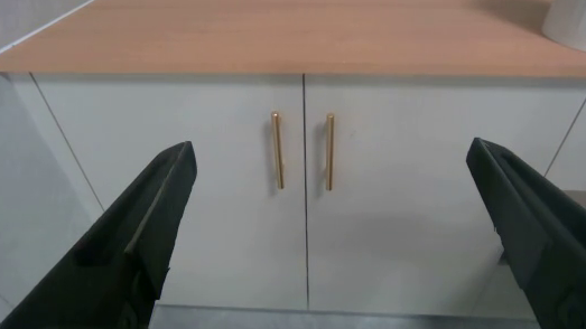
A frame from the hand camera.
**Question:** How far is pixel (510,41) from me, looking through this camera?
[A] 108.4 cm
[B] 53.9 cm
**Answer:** B

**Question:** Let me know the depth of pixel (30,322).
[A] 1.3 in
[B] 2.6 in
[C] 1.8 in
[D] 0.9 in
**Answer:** B

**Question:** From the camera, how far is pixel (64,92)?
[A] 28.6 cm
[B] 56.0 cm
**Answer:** B

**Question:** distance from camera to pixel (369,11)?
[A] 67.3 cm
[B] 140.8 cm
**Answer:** A

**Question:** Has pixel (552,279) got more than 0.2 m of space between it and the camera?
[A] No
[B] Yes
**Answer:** A

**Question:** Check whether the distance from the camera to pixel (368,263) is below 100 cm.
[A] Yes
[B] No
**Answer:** A

